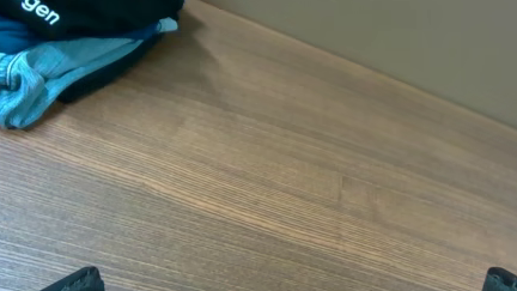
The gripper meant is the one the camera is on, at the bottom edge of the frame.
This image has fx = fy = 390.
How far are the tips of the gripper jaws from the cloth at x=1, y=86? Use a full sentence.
The distance separating the cloth at x=1, y=86 from the fingertips is 29.4 cm.

